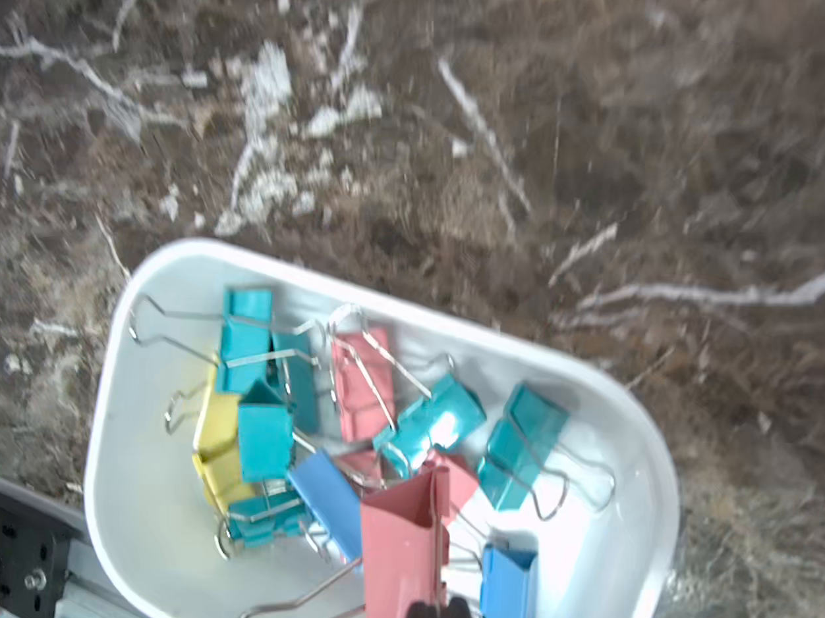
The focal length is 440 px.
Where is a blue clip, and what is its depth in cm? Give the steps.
Location: (445, 416)
Opposite edges: (391, 463), (472, 392)
Apparent size = √((472 − 391)² + (463 − 392)²) = 108 px
Physical size ≈ 5.0 cm
Distance = focal length × physical size ÷ apparent size = 440 × 5.0 ÷ 108 = 20.4 cm
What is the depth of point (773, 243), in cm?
18.6
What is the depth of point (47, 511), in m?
0.315
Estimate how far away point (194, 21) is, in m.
0.264
